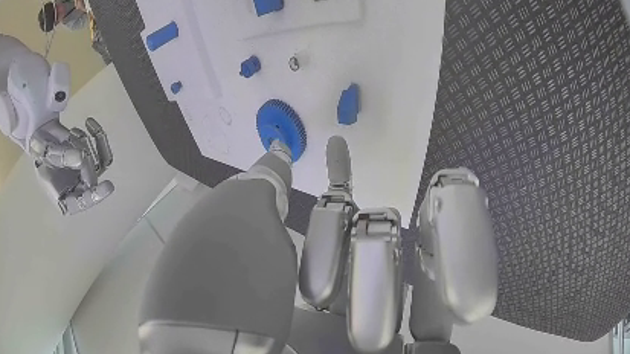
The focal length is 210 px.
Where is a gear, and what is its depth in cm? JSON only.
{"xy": [278, 119], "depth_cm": 18.5}
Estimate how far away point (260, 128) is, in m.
0.209
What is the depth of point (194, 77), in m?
0.226
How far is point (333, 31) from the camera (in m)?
0.124
